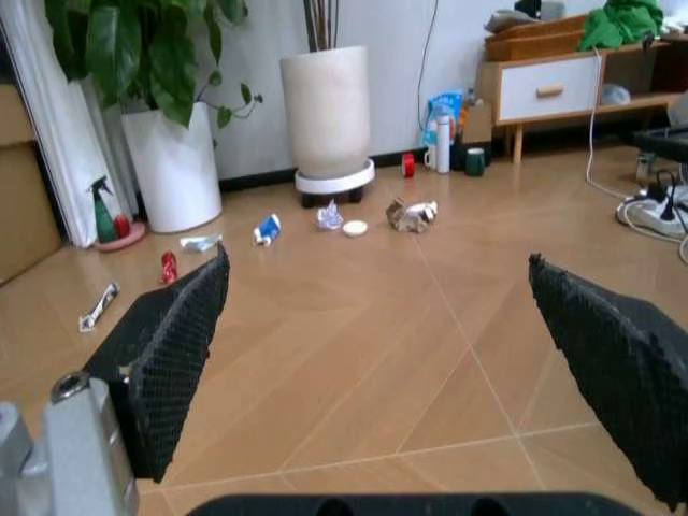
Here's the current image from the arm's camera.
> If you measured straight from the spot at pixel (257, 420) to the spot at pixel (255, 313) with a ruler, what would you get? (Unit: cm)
~34.4 centimeters
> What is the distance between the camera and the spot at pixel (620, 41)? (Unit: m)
~1.654 meters
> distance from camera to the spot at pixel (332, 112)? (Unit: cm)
~147.4 centimeters
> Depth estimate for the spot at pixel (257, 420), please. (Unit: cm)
~67.0 centimeters
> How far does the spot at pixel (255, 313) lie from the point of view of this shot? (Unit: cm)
~98.2 centimeters
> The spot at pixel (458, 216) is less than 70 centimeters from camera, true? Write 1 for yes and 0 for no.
0
